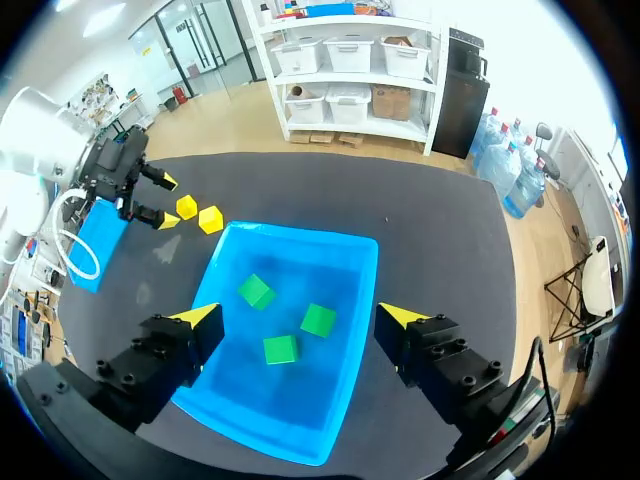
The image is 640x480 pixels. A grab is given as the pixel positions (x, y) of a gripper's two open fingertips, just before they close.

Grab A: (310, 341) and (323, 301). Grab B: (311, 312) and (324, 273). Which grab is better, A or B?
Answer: A

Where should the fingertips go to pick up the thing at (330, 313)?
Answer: [[311, 342], [329, 301]]

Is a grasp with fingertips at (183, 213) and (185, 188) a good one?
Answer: No

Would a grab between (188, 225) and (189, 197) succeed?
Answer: Yes

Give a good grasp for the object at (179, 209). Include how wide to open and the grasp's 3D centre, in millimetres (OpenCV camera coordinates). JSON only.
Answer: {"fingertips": [[178, 216], [201, 203]], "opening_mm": 57, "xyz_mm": [-226, -45, 360]}

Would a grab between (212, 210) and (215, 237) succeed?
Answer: Yes

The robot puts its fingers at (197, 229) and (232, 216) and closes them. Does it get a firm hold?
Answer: Yes

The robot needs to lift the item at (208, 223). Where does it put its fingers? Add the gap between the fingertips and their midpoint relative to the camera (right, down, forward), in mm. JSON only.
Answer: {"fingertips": [[202, 236], [224, 210]], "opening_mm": 57, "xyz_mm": [-159, -18, 331]}

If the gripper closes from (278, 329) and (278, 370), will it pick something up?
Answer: Yes

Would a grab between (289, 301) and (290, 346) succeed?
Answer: No

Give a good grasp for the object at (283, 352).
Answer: [[284, 375], [286, 324]]

